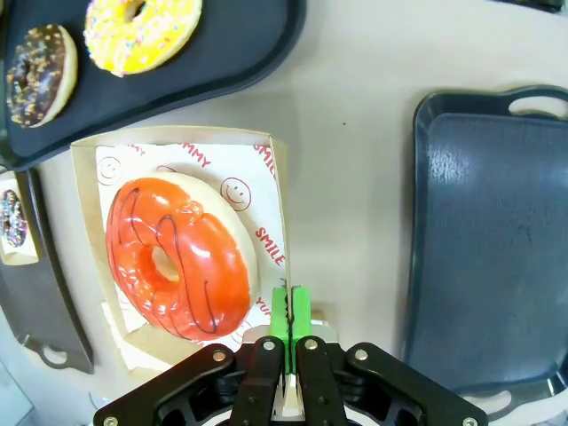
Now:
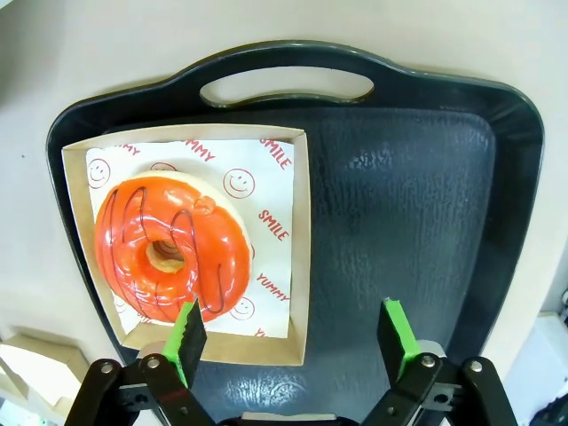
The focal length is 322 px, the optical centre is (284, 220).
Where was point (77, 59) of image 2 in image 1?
[414, 62]
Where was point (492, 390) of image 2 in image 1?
on the gripper
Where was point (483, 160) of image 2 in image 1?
out of view
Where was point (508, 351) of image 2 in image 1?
out of view
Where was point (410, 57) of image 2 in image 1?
out of view
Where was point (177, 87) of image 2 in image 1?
[505, 97]
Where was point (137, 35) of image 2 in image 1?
[459, 60]
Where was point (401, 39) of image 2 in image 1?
out of view
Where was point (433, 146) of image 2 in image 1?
out of view
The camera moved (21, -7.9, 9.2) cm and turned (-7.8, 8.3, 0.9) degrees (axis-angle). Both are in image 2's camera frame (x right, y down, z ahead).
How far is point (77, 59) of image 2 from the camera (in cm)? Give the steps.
In image 1: (414, 62)
Lens distortion: too large to triangulate
Estimated depth ~ 15.4 cm
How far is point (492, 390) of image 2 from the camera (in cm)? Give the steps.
In image 1: it moves with the camera, so can't triangulate
Estimated depth ~ 7.0 cm
